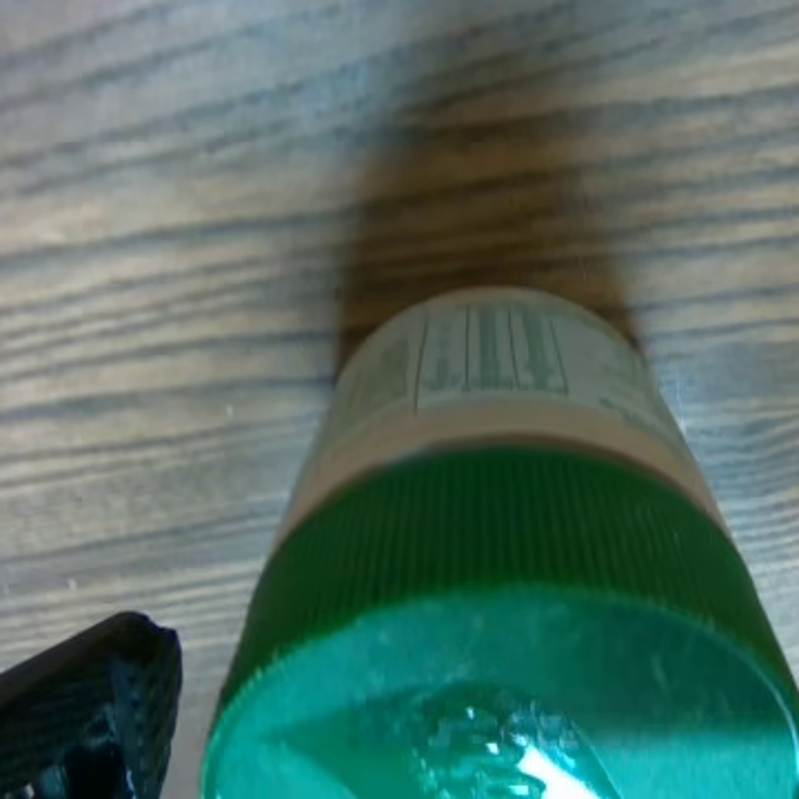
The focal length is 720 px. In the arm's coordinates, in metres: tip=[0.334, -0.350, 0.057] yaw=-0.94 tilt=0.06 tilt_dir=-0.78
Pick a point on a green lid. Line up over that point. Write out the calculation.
Green lid: pixel (511, 644)
Where the gripper would land: (490, 432)
Gap right in the image ≈ 0.000 m
Gap up in the image ≈ 0.024 m (measured in the arm's xy plane; from this camera angle, the point appears below the landing spot)
Image right, in the arm's axes = (cos(yaw), sin(yaw)) = (cos(-0.94), sin(-0.94)) = (0.590, -0.808)
Image up, in the arm's axes = (-sin(yaw), cos(yaw)) = (0.808, 0.590)
Move = gap right · image right + gap up · image up = 0.000 · (0.590, -0.808) + 0.024 · (0.808, 0.590) = (0.019, 0.014) m
New position = tip + move = (0.334, -0.350) + (0.019, 0.014) = (0.353, -0.336) m
Distance to move = √(0.019² + 0.014²) = 0.024 m
Already lined up (within 0.02 m)? 0.024 ≥ 0.02, so no
